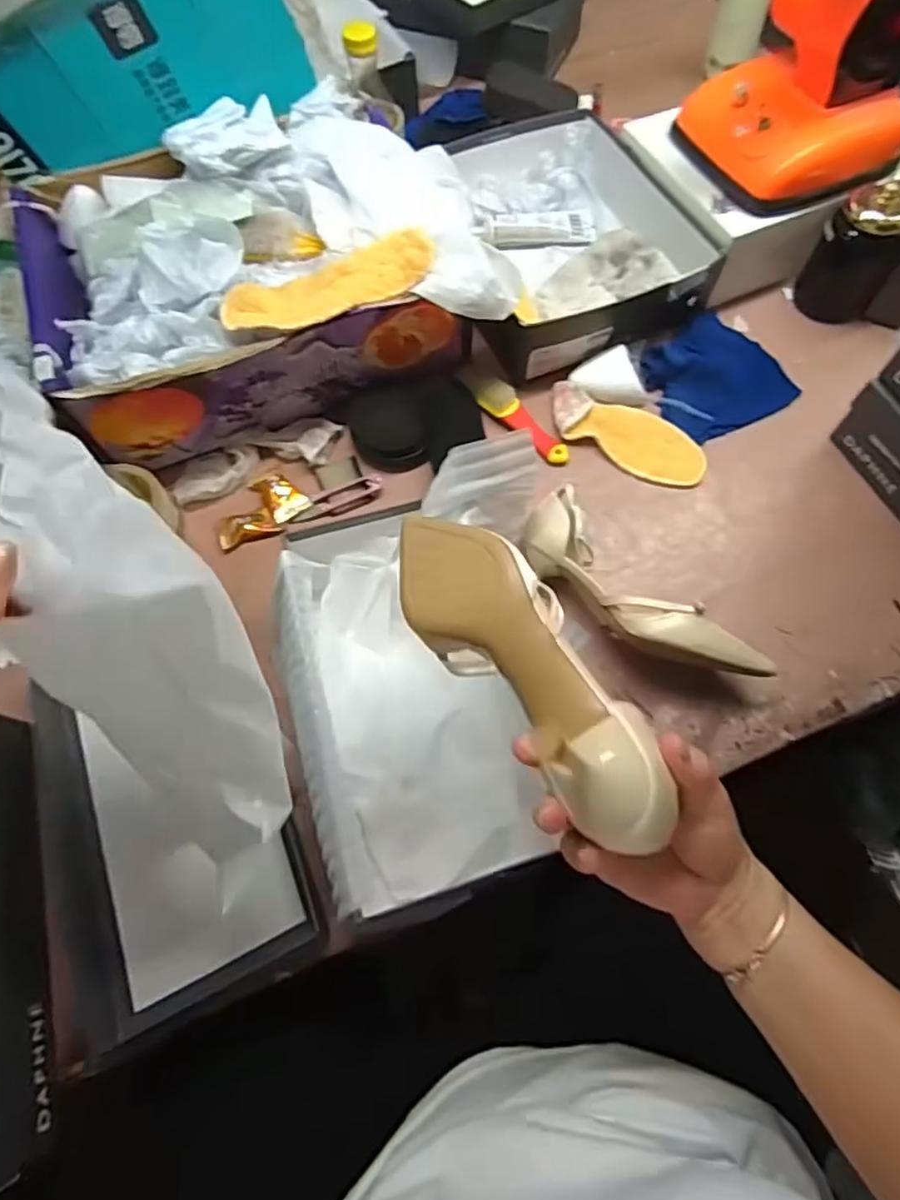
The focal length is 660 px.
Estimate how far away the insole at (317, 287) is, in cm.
62.2
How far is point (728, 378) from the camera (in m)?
0.731
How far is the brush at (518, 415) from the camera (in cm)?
72.2
